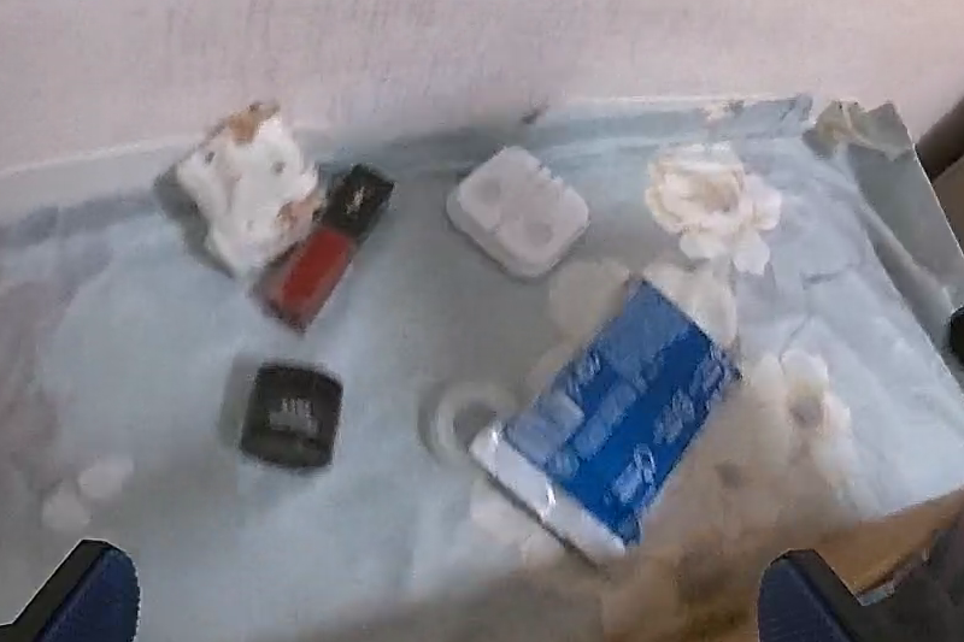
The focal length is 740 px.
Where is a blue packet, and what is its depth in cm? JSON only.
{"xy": [613, 424], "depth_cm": 32.0}
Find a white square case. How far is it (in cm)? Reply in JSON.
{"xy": [517, 207], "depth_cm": 36.8}
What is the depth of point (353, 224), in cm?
32.8
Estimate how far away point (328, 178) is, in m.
0.343
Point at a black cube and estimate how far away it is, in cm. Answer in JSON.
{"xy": [288, 418], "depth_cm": 26.7}
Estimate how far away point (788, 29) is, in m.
0.357
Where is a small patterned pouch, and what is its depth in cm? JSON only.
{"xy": [252, 183], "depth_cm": 27.7}
